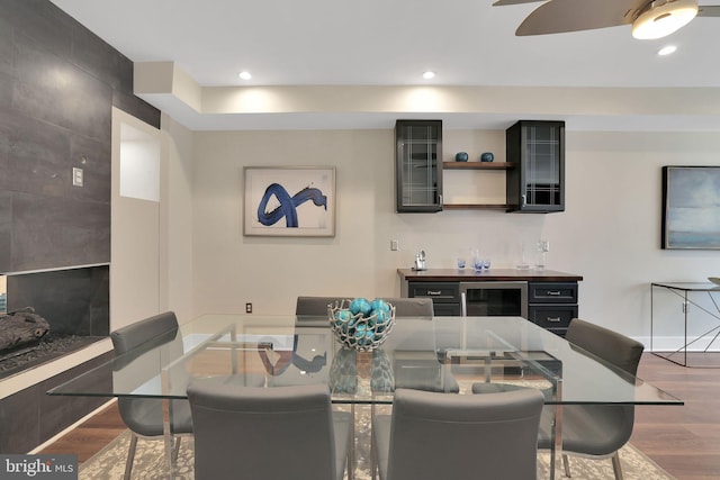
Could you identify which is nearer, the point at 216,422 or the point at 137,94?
the point at 216,422

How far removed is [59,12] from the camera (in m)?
2.42

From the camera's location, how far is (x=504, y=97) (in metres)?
3.60

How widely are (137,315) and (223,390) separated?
2626 millimetres

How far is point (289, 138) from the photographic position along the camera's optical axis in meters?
4.18

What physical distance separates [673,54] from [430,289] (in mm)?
2620

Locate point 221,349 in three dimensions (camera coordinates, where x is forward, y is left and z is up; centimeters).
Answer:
(190, 67, -53)

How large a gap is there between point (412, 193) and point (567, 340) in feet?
6.99

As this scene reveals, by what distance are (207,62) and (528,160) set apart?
2.99m

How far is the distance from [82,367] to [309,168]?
2.57 m

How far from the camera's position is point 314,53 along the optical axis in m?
2.98

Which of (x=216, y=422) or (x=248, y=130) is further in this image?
(x=248, y=130)

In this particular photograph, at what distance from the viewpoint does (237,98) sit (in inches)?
142

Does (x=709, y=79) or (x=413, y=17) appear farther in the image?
(x=709, y=79)

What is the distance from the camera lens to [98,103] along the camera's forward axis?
9.11 feet

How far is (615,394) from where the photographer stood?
1312 millimetres

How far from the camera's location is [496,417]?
1.01m

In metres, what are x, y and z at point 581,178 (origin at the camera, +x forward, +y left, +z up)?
(4.21, -2.37, 0.66)

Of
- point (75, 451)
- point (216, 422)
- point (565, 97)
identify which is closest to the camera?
point (216, 422)

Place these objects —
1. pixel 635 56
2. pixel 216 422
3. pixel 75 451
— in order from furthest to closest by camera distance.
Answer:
pixel 635 56 → pixel 75 451 → pixel 216 422

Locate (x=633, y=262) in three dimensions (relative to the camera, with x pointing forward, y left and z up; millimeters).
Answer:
(4207, -2932, -241)

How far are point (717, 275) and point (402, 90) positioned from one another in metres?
3.86

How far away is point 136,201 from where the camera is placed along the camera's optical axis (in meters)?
3.25
